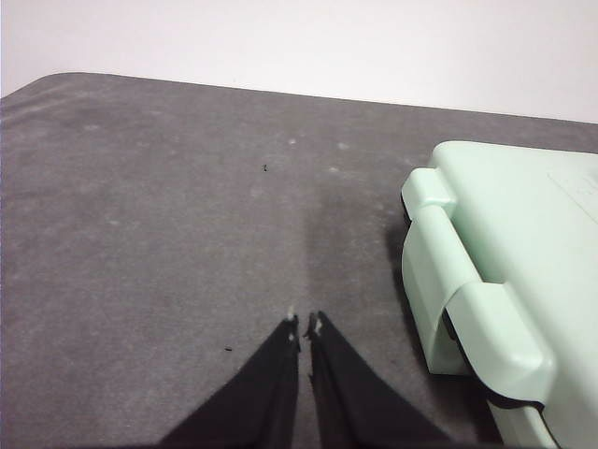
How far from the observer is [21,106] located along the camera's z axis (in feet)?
1.721

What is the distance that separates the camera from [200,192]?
39.8 centimetres

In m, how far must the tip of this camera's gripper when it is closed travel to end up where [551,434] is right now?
0.118

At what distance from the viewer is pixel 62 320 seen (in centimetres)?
25.7

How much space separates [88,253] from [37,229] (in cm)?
5.3

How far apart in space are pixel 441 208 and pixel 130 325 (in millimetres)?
208

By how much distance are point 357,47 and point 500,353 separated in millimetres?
574

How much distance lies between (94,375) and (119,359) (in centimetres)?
1.4

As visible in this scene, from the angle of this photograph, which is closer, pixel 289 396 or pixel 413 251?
pixel 289 396

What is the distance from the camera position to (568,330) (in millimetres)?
173

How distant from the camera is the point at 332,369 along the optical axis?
3.44 inches

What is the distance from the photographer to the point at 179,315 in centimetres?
27.0

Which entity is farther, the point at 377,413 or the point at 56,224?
the point at 56,224

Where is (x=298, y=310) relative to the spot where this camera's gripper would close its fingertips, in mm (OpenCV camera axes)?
(-6, 28, 162)

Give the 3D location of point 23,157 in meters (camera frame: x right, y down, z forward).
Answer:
(-0.277, -0.066, 0.418)

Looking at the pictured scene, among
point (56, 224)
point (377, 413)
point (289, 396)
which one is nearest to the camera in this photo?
point (377, 413)

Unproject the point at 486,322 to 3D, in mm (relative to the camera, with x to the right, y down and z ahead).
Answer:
(79, 43, 187)

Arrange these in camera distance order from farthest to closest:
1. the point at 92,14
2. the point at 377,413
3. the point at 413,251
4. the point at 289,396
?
the point at 92,14, the point at 413,251, the point at 289,396, the point at 377,413

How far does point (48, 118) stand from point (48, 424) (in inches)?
16.24

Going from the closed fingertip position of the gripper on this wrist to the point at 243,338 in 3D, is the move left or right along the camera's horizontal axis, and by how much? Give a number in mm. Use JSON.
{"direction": "left", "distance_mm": 39}

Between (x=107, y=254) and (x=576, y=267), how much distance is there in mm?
295

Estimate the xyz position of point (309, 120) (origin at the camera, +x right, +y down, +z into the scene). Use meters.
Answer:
(0.005, -0.147, 0.593)

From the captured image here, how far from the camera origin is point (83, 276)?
290 mm

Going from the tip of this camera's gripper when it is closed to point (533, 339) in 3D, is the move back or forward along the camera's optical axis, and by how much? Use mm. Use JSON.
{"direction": "forward", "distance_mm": 53}

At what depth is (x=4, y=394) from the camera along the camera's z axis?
21.4cm

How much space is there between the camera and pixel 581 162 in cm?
32.3

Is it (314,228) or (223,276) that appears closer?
(223,276)
